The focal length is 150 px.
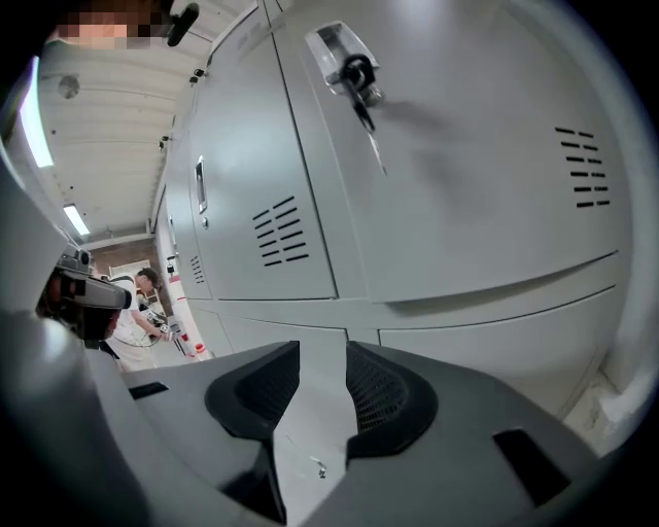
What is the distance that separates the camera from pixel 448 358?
103 millimetres

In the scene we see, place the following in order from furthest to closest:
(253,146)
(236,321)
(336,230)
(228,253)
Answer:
(236,321) > (228,253) > (253,146) > (336,230)

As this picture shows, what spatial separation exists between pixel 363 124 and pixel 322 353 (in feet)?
0.725

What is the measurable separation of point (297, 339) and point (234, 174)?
23.4 cm

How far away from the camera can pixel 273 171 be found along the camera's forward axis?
14.7 cm

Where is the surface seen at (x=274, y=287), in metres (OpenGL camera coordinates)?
(-0.063, -0.028, -0.181)

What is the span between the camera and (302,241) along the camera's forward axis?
0.487ft

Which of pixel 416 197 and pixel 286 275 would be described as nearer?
pixel 416 197

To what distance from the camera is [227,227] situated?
20.5cm

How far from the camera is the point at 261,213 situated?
0.545ft

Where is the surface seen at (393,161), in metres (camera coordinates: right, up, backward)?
(0.043, 0.067, -0.086)

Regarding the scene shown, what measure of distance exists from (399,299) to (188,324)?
1.728 metres

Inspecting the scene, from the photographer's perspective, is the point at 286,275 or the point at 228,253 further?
the point at 228,253

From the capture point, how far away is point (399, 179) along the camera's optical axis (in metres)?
0.088

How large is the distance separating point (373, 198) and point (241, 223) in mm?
169

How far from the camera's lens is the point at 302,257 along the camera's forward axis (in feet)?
0.499

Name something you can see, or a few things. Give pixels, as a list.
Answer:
- door (463, 154)

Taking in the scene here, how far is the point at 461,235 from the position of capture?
0.258 ft
